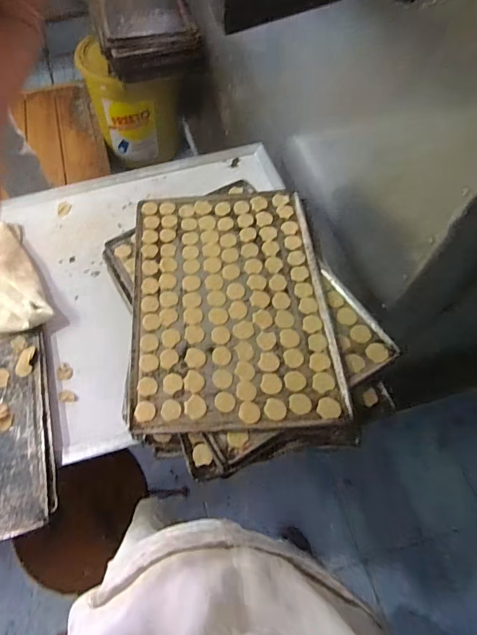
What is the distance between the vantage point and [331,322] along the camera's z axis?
0.74 metres

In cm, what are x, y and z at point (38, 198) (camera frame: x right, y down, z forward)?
(-49.7, -29.8, 94.5)

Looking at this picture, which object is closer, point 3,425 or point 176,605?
point 176,605

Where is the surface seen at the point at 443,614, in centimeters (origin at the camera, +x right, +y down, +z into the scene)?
(54.8, 79.8, 142.1)

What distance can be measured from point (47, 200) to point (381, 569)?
144.0 centimetres

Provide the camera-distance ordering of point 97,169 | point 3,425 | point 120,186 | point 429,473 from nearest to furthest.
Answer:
point 3,425 < point 120,186 < point 429,473 < point 97,169

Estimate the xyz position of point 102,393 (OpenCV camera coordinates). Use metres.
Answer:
(-0.253, 0.131, 0.771)

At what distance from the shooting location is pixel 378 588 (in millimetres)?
1456

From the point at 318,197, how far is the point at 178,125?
1192mm

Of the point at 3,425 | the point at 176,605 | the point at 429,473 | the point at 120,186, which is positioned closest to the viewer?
the point at 176,605

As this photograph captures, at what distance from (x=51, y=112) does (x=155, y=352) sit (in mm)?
1956

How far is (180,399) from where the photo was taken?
2.205 feet

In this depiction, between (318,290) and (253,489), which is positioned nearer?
(318,290)

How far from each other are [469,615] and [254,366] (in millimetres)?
1184

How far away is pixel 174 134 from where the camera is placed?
1913 millimetres

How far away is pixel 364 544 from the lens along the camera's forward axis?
1.48 m

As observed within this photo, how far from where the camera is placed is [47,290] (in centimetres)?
82.7

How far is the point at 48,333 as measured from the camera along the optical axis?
2.567 ft

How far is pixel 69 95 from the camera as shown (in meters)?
2.08

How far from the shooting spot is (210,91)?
5.470ft

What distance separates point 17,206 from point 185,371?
0.62 meters

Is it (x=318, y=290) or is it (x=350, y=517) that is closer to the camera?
(x=318, y=290)

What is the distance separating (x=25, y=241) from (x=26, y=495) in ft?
1.69
